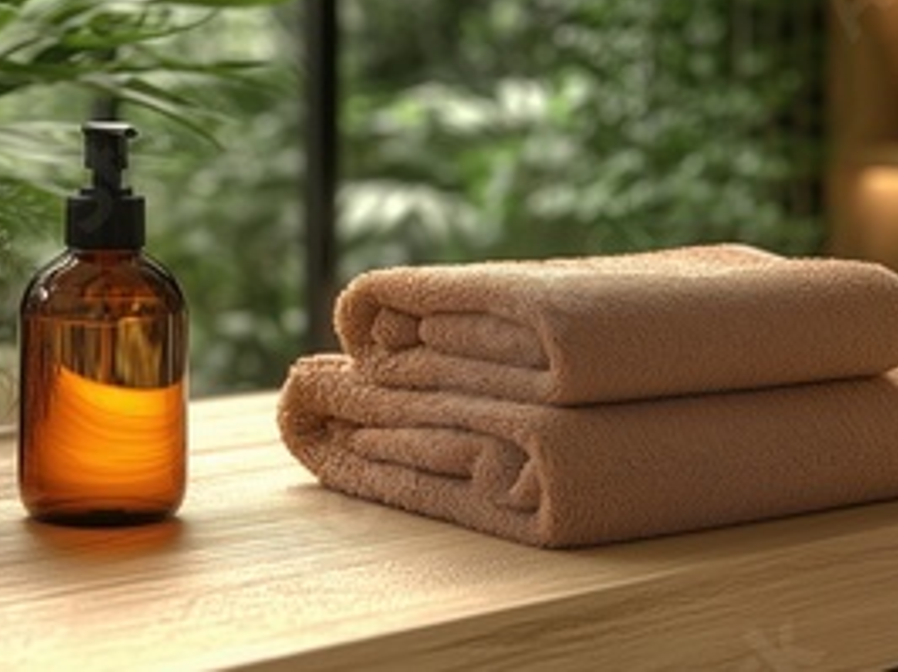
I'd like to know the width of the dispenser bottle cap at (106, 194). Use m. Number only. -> 0.03
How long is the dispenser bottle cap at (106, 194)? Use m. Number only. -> 0.06
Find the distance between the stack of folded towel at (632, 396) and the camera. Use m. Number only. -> 1.70
